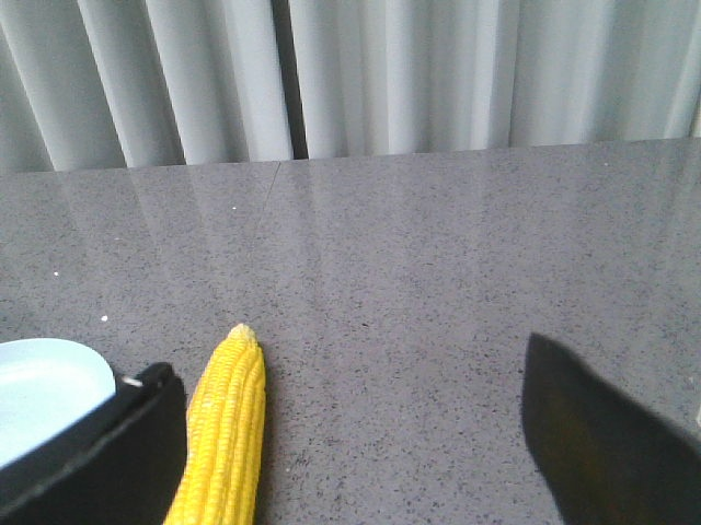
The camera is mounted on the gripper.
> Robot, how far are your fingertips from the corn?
It measures 201 millimetres.
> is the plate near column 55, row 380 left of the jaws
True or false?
True.
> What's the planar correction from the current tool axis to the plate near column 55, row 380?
It's 226 millimetres to the left and 166 millimetres down.
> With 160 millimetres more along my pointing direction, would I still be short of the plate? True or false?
True.
